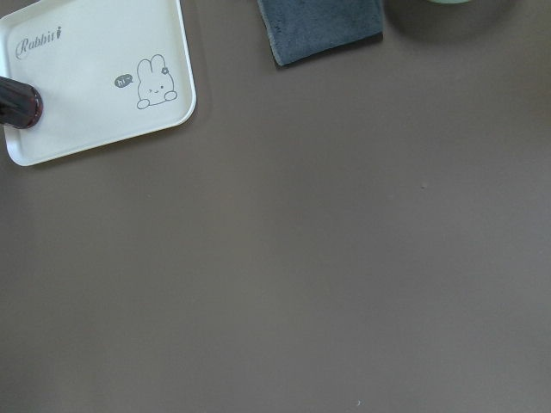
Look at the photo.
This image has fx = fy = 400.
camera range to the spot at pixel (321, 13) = 17.4in
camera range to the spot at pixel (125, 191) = 20.8in
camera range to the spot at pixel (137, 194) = 20.6in
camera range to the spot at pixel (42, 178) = 22.5in
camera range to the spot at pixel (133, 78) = 20.5in
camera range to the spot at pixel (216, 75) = 19.2in
